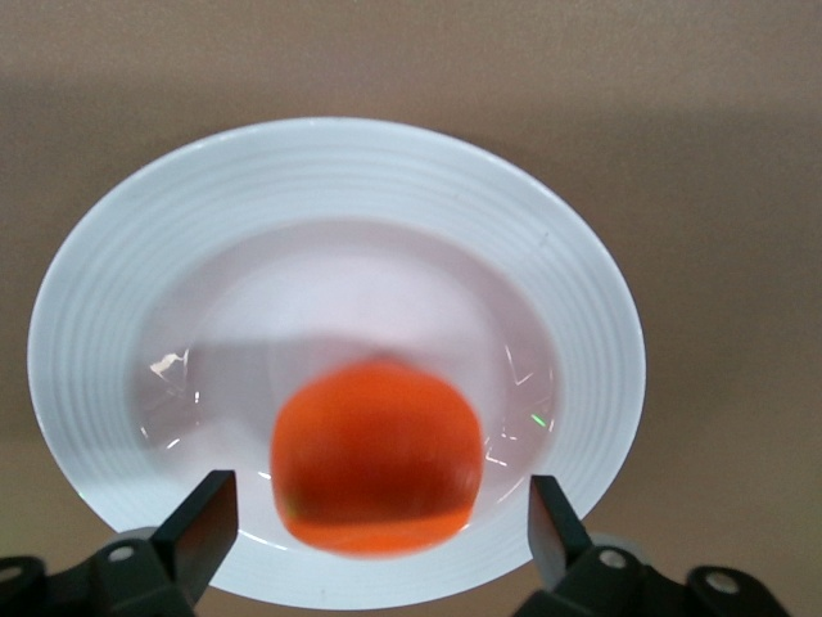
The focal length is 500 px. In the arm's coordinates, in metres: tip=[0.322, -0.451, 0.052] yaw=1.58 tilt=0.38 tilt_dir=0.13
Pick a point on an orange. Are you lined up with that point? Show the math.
Orange: at (378, 456)
Where the gripper would land: (383, 499)
Error right in the picture ≈ -0.001 m
Error up in the picture ≈ 0.011 m
Picture right, in the arm's axes = (cos(yaw), sin(yaw)) = (cos(1.58), sin(1.58)) = (-0.009, 1.000)
Picture up, in the arm's axes = (-sin(yaw), cos(yaw)) = (-1.000, -0.009)
Move = error right × picture right + error up × picture up = -0.001 × (-0.009, 1.000) + 0.011 × (-1.000, -0.009) = (-0.011, -0.001) m
New position = tip + move = (0.322, -0.451) + (-0.011, -0.001) = (0.311, -0.452) m
Length of the move = √((-0.011)² + (-0.001)²) = 0.011 m
Lined up (within 0.02 m)? 0.011 < 0.02, so yes
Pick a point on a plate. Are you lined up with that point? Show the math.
Plate: at (334, 167)
Where the gripper would land: (383, 499)
Error right in the picture ≈ -0.009 m
Error up in the picture ≈ 0.102 m
Picture right, in the arm's axes = (cos(yaw), sin(yaw)) = (cos(1.58), sin(1.58)) = (-0.009, 1.000)
Picture up, in the arm's axes = (-sin(yaw), cos(yaw)) = (-1.000, -0.009)
Move = error right × picture right + error up × picture up = -0.009 × (-0.009, 1.000) + 0.102 × (-1.000, -0.009) = (-0.102, -0.010) m
New position = tip + move = (0.322, -0.451) + (-0.102, -0.010) = (0.220, -0.461) m
Length of the move = √((-0.102)² + (-0.010)²) = 0.102 m
Lined up (within 0.02 m)? 0.102 ≥ 0.02, so no
